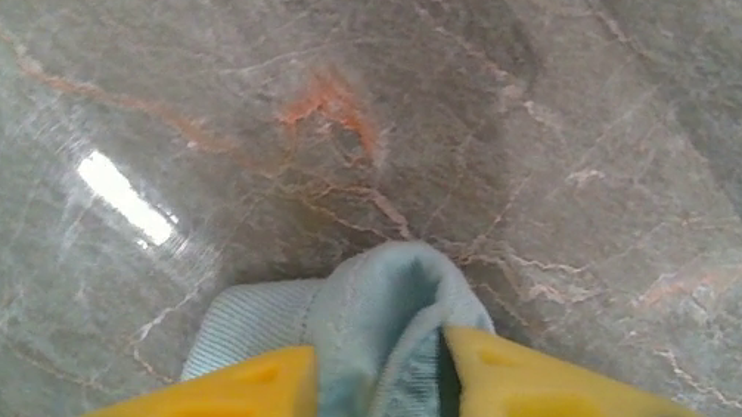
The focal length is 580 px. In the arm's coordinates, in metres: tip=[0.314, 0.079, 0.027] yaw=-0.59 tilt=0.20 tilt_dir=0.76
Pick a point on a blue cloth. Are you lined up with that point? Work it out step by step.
Blue cloth: at (371, 320)
Going straight down, the gripper lands at: (376, 358)
Error right in the image ≈ -0.001 m
Error up in the image ≈ 0.007 m
Image right, in the arm's axes = (cos(yaw), sin(yaw)) = (cos(-0.59), sin(-0.59)) = (0.831, -0.556)
Image up, in the arm's axes = (-sin(yaw), cos(yaw)) = (0.556, 0.831)
Move = error right * image right + error up * image up = -0.001 * (0.831, -0.556) + 0.007 * (0.556, 0.831) = (0.003, 0.006) m
Goal = tip + move = (0.314, 0.079) + (0.003, 0.006) = (0.317, 0.085) m
Length of the move = sqrt(0.003^2 + 0.006^2) = 0.007 m
Lined up (within 0.02 m)? 0.007 < 0.02, so yes
